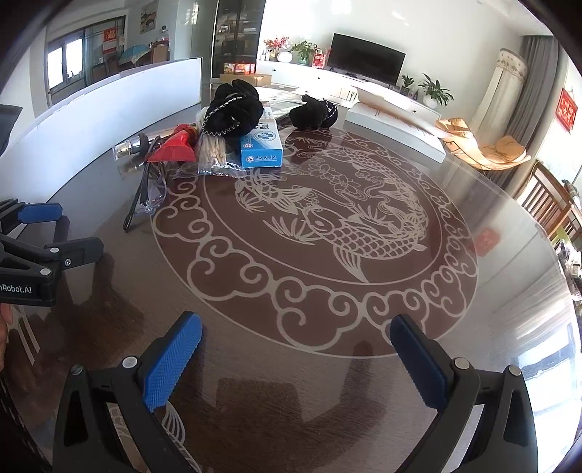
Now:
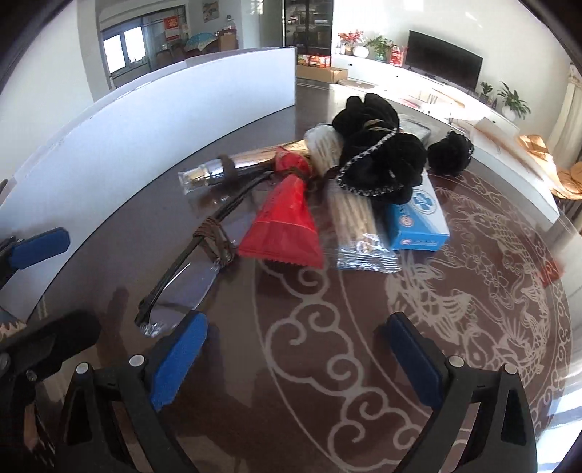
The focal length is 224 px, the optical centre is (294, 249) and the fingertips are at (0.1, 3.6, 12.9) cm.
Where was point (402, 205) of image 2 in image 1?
[244, 136]
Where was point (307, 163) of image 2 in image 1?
[193, 128]
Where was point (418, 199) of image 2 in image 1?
[262, 135]
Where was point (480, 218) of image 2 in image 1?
[335, 152]
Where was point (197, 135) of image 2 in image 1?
[125, 127]
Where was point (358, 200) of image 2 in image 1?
[215, 138]
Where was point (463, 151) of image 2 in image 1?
[317, 109]
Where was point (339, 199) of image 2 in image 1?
[204, 140]
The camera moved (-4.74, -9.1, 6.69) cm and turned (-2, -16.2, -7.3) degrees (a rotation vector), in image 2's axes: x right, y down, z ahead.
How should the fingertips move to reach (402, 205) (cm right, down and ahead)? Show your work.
In image 1: (244, 136)
Lens distortion: too large to triangulate
Estimated depth ≈ 13.8 cm
Right of the camera ≈ 7.3 cm
Down from the camera ≈ -3.0 cm
Offset = (right, down, depth) − fingertips = (7.3, -3.0, 13.8) − (0.1, 3.6, 12.9) = (7.2, -6.6, 0.9) cm
If I closed now, would that point be between the fingertips? no
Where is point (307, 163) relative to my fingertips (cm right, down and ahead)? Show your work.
In image 1: (193, 128)
Lens distortion: too large to triangulate
Estimated depth ≈ 16.0 cm
Right of the camera ≈ 1.0 cm
Down from the camera ≈ -6.5 cm
Offset = (right, down, depth) − fingertips = (1.0, -6.5, 16.0) − (0.1, 3.6, 12.9) = (0.9, -10.1, 3.1) cm
If I closed now, would that point be between the fingertips? no
